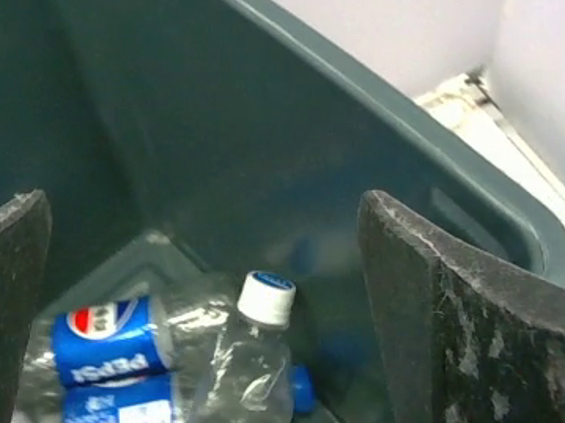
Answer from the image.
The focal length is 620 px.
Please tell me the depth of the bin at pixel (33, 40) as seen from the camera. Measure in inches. Its depth is about 14.4 inches.
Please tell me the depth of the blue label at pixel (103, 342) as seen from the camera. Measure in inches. Its depth is about 16.3 inches.
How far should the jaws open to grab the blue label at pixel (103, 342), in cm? My estimate is 4.8 centimetres.
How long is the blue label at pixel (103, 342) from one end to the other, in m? I'd guess 0.069 metres.
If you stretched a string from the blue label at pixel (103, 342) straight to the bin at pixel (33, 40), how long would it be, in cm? ~20.4 centimetres
